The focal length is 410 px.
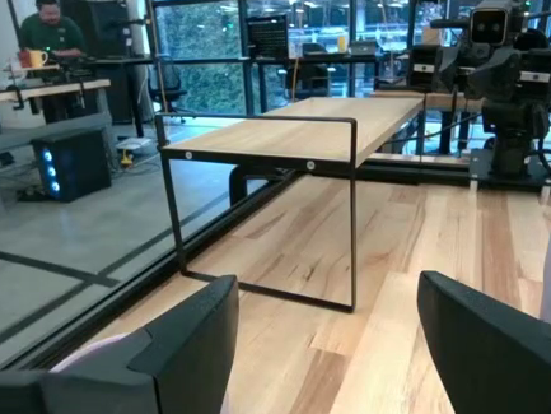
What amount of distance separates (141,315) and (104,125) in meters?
3.483

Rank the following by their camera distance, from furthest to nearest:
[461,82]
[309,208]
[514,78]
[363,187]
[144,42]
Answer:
[144,42], [363,187], [309,208], [461,82], [514,78]

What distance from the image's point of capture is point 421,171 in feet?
2.402

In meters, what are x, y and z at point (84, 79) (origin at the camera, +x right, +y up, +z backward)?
(-1.546, 1.031, -3.412)

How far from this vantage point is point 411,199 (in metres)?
0.656

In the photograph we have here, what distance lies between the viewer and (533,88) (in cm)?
50.1

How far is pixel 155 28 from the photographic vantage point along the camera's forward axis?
409.9cm

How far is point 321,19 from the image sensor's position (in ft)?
11.452

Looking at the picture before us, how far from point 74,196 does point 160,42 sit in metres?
1.828

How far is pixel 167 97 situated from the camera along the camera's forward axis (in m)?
4.346

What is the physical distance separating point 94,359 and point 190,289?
0.391 metres

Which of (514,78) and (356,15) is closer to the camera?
(514,78)

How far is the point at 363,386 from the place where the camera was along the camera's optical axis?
303mm

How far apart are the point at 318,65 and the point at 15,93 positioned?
7.581ft

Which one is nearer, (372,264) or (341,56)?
(372,264)

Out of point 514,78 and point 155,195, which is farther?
point 155,195

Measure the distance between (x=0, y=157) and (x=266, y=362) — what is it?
3.639 m

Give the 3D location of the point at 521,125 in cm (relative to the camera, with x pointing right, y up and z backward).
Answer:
(38.0, 12.6, -62.7)

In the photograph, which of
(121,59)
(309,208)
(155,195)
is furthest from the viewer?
(121,59)

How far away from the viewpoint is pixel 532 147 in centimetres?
65.3

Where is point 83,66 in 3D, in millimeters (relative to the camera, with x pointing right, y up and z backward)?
(-1585, 1155, -3477)

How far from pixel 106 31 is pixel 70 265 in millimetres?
2359

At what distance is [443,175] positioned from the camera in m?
0.713
